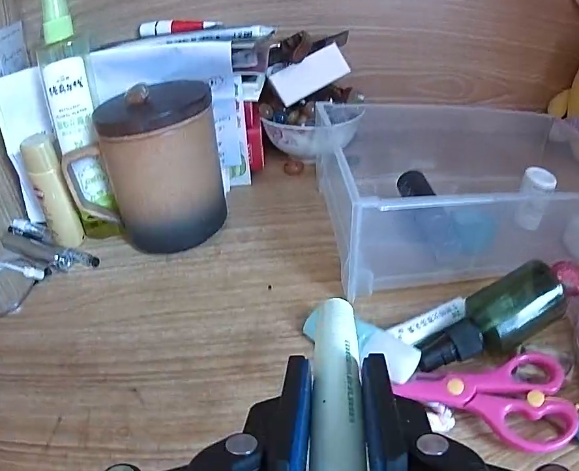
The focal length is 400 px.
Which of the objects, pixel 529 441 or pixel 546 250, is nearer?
pixel 529 441

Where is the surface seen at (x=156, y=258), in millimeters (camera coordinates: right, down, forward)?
(-106, 16, 306)

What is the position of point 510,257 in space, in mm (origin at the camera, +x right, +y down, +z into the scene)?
(156, 14, 253)

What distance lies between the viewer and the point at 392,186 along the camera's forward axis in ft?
1.205

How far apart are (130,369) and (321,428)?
0.569 ft

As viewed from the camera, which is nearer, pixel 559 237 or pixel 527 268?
pixel 527 268

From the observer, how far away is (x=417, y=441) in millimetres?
70

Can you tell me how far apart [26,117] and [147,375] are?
0.746 ft

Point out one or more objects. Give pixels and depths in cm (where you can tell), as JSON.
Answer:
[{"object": "clear plastic bin", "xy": [476, 210]}, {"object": "bowl", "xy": [310, 136]}, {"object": "white marker", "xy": [426, 321], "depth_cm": 22.4}, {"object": "dark bottle", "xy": [416, 185], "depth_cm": 31.2}, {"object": "brown lidded mug", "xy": [160, 167], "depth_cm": 25.9}, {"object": "green bottle", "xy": [514, 308], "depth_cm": 19.2}]

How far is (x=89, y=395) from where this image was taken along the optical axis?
208 millimetres

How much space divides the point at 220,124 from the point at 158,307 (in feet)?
0.557

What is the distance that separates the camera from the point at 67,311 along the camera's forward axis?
0.264 meters

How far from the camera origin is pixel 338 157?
252 mm

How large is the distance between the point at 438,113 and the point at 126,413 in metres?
0.343

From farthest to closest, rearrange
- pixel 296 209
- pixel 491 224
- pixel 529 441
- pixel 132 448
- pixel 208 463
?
pixel 296 209, pixel 491 224, pixel 132 448, pixel 529 441, pixel 208 463

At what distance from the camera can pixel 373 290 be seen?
0.866 feet

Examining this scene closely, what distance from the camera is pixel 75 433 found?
0.187m

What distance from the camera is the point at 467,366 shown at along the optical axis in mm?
209
